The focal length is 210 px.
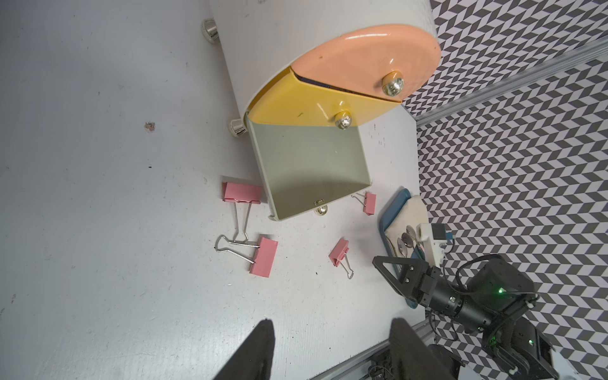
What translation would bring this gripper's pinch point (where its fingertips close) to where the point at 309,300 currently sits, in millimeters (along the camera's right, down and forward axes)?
(-20, 115, 292)

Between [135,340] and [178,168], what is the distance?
179mm

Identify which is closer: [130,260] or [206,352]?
[130,260]

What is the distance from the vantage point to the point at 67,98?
208mm

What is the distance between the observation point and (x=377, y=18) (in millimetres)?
166

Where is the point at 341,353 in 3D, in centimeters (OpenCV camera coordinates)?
(4.1, 28.3, 42.8)

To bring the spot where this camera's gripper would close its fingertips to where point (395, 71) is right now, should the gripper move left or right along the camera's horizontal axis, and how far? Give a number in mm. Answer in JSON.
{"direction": "right", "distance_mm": 78}

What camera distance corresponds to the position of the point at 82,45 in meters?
0.22

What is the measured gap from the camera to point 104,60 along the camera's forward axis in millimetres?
229

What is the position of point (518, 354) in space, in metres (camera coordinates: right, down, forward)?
(0.289, 0.207, 0.310)

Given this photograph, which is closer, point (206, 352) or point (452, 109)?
point (206, 352)

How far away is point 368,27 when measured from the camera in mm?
165

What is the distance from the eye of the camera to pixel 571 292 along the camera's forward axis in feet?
1.85

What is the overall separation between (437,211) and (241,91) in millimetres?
805

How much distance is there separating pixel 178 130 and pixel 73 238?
146 millimetres

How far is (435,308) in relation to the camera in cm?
36.5

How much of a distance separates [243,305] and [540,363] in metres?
0.43

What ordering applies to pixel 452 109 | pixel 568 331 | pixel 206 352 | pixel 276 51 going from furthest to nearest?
pixel 452 109 > pixel 568 331 > pixel 206 352 > pixel 276 51

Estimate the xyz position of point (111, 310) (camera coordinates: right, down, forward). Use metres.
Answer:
(-0.209, 0.099, 0.211)

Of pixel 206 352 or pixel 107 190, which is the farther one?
pixel 206 352

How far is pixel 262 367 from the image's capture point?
0.258ft

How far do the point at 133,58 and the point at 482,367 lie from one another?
41.35 inches

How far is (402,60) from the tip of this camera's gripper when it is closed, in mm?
228

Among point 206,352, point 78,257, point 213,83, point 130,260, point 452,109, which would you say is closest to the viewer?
point 78,257

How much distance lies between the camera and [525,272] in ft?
2.08

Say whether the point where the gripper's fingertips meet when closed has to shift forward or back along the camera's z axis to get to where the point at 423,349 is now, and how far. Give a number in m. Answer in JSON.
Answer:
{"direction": "back", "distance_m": 0.024}

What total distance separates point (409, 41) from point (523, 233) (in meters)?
0.73
